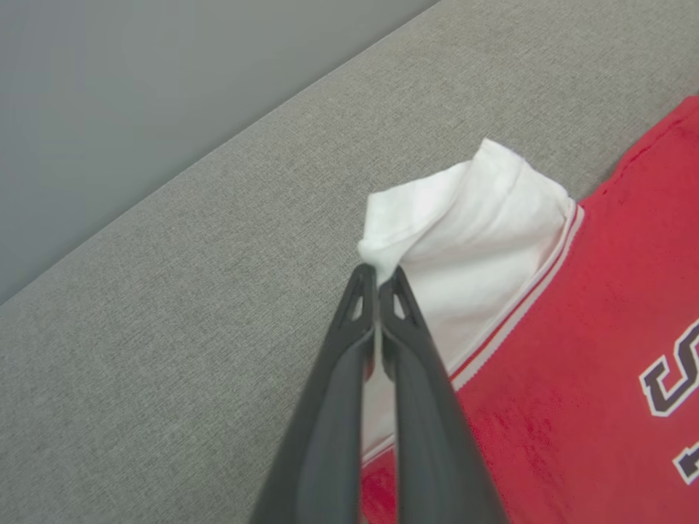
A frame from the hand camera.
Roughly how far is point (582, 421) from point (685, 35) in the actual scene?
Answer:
308 mm
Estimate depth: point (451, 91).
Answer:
251 mm
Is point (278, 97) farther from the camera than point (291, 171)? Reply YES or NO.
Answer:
YES
